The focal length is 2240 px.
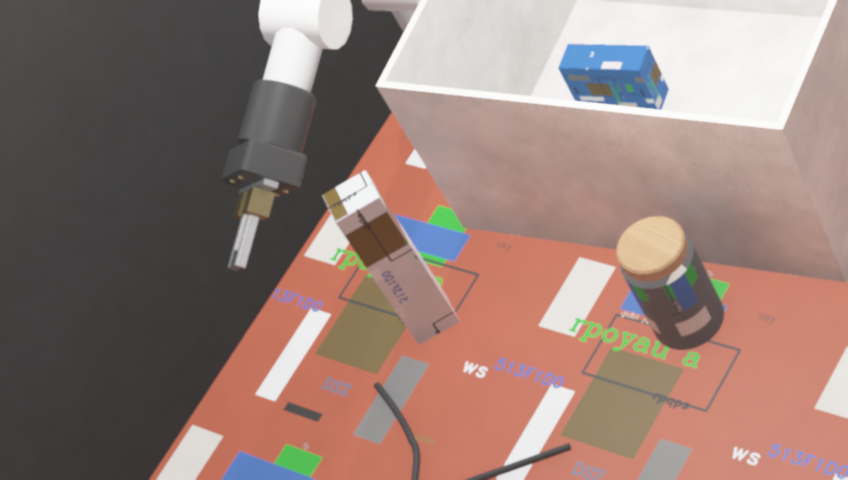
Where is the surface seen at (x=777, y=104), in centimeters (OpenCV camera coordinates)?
(33.6, -12.9, 212.9)

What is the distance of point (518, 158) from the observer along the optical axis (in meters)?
2.04

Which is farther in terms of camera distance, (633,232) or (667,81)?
(667,81)

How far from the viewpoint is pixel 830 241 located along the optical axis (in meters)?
1.94

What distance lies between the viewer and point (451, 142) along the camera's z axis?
2062mm

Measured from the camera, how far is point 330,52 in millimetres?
2662

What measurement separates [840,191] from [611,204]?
21.3cm

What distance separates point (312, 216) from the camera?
2704 mm

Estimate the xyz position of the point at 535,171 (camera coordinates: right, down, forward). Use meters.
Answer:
(0.102, -0.063, 2.043)

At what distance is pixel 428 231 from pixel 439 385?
0.19 m

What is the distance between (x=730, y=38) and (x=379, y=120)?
669 millimetres

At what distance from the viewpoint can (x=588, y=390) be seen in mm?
2017

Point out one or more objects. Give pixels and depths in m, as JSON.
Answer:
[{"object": "box", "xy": [390, 257], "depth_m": 2.032}]

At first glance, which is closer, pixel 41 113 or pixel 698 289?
pixel 698 289

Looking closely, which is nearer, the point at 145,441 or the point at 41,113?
the point at 41,113

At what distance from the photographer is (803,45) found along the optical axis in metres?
2.16

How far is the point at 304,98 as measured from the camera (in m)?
2.00

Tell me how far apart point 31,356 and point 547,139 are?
0.69 meters
